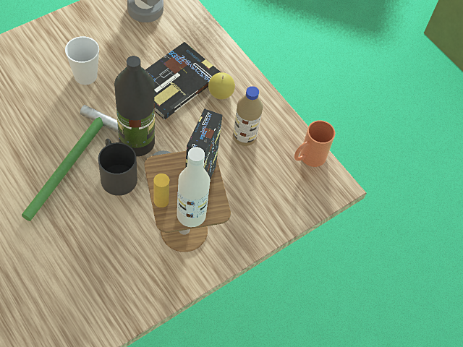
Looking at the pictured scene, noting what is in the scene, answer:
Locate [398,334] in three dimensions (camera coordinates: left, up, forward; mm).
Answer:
(-544, -523, 2445)

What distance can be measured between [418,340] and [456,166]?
2.337 ft

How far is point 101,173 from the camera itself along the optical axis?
1722 mm

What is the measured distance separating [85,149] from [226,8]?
145.8 centimetres

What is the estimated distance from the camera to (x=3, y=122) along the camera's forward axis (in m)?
1.855

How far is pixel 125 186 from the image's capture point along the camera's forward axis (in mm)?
1748

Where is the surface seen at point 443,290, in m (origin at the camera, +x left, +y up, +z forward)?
(-0.714, -0.397, 2.537)

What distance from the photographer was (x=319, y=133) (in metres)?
1.849

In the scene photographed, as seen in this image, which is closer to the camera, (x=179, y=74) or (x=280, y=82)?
(x=179, y=74)

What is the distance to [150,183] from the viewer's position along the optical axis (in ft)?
5.153

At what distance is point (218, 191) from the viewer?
1574 millimetres

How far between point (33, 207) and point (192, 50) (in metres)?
0.602

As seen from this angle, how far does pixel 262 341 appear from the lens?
239.4cm

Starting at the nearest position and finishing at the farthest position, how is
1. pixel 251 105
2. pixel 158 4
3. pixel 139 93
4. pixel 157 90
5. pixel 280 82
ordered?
pixel 139 93 < pixel 251 105 < pixel 157 90 < pixel 158 4 < pixel 280 82

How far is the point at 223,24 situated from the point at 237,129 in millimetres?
1327

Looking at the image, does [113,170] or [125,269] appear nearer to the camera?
[125,269]

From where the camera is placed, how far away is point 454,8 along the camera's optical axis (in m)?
2.906
